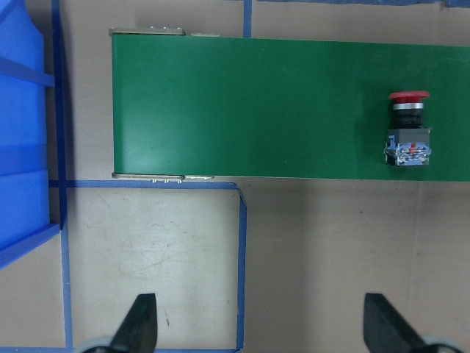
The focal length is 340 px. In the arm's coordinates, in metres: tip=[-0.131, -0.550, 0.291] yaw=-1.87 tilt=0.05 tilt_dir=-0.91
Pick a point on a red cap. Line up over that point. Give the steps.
Red cap: pixel (412, 95)
Going straight down, the gripper lands at: (241, 204)
Error right in the picture ≈ 0.185 m
Error up in the picture ≈ 0.127 m
Picture right, in the arm's axes = (cos(yaw), sin(yaw)) = (cos(-1.87), sin(-1.87)) = (-0.295, -0.956)
Picture up, in the arm's axes = (-sin(yaw), cos(yaw)) = (0.956, -0.295)
Move = error right * picture right + error up * picture up = 0.185 * (-0.295, -0.956) + 0.127 * (0.956, -0.295) = (0.067, -0.214) m
Goal = tip + move = (-0.131, -0.550) + (0.067, -0.214) = (-0.064, -0.764) m
Distance to move = sqrt(0.067^2 + (-0.214)^2) = 0.224 m
Lined up to begin with (within 0.02 m)? 0.224 >= 0.02, so no
